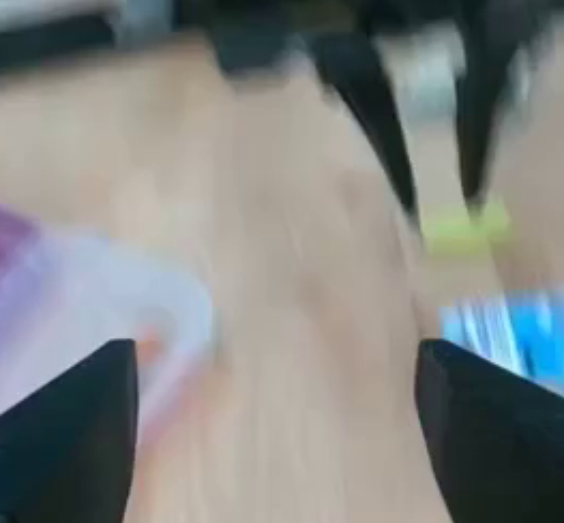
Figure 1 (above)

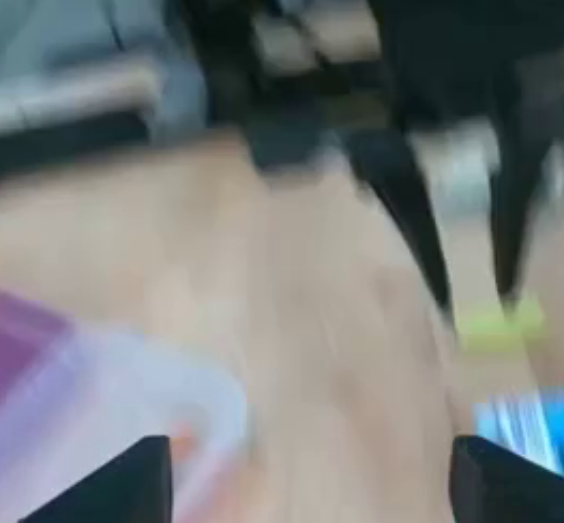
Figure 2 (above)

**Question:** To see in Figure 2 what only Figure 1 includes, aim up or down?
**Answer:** Down.

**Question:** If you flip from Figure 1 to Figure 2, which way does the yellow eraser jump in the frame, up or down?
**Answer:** Down.

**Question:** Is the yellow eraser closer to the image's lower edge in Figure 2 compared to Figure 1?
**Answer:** Yes.

